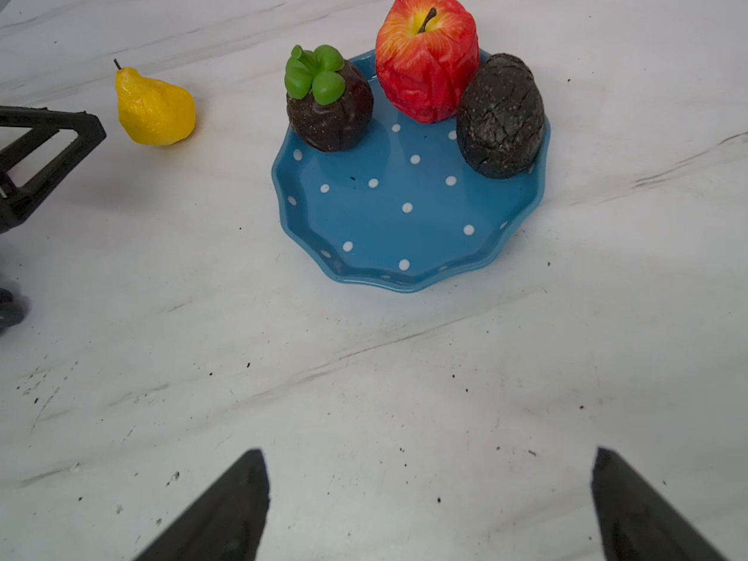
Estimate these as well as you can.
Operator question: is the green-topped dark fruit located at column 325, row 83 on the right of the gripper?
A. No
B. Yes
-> A
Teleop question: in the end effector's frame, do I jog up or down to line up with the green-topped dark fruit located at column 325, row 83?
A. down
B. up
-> B
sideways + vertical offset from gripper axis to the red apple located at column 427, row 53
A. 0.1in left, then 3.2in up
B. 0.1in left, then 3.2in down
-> A
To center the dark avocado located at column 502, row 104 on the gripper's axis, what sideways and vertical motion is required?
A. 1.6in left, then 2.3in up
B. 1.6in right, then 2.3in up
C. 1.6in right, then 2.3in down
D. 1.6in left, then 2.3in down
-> B
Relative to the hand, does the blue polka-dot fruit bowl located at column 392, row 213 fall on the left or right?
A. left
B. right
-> A
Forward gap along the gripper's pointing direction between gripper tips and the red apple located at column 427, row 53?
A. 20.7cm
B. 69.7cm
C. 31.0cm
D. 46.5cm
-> A
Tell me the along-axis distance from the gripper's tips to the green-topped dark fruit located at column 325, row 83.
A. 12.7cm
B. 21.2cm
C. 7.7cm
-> B
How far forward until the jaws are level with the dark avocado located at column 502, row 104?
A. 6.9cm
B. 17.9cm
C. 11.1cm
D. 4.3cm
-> B
